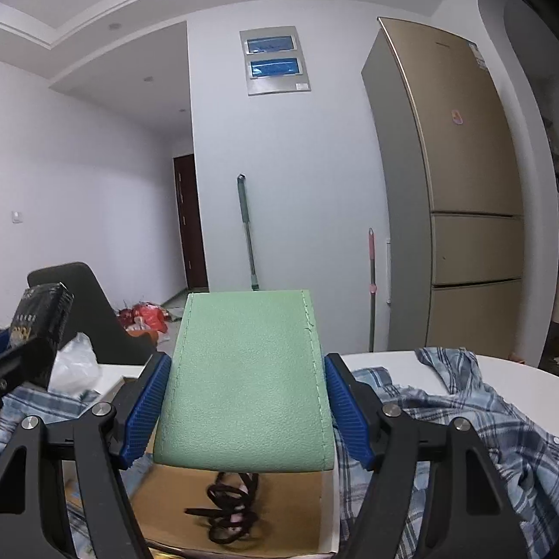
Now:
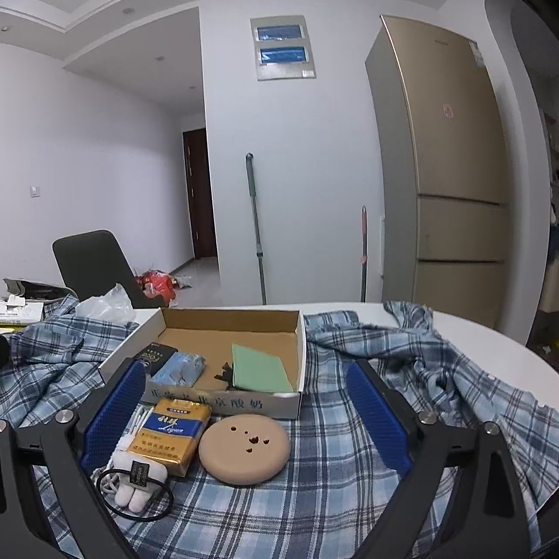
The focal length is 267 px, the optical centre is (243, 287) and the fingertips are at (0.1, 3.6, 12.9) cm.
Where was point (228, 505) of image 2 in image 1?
out of view
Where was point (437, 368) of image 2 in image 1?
[514, 457]
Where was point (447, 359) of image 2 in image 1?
[527, 444]
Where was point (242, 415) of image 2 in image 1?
out of view
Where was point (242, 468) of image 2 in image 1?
out of view
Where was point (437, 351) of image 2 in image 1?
[514, 434]
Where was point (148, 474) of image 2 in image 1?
out of view
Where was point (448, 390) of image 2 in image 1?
[528, 486]
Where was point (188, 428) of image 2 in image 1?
out of view
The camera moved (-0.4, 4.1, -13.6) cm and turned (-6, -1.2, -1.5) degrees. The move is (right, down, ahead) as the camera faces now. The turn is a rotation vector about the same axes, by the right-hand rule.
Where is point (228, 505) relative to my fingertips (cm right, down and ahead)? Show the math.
Same point in image 1: out of view, so can't triangulate
Depth by eye ≈ 15.8 cm
Right of the camera ≈ -1.2 cm
Down from the camera ≈ 17.3 cm
Offset = (right, down, depth) - fingertips = (-1.2, 17.3, 15.8) - (0.1, 3.6, 12.9) = (-1.3, 13.7, 2.9) cm
Is that point where the fingertips would close? no
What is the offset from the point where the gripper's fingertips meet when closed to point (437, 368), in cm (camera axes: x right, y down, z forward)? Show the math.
Same point in image 1: (514, 457)
Lens distortion: too large to triangulate
Depth by eye ≈ 23.0 cm
Right of the camera ≈ 21.8 cm
Down from the camera ≈ 9.1 cm
Offset = (right, down, depth) - fingertips = (21.8, 9.1, 23.0) - (0.1, 3.6, 12.9) = (21.7, 5.5, 10.1) cm
Is that point where the fingertips would close? no
